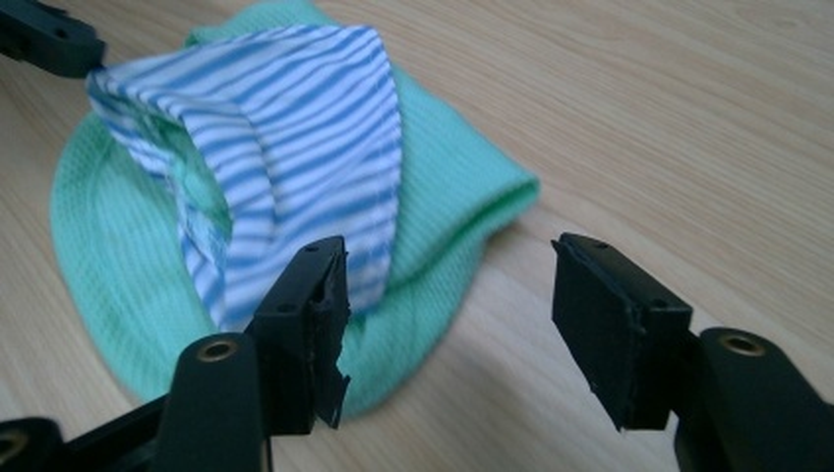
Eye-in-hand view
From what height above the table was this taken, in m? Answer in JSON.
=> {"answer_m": 0.133}
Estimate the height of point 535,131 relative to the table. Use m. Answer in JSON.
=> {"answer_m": 0.000}
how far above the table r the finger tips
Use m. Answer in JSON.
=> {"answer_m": 0.032}
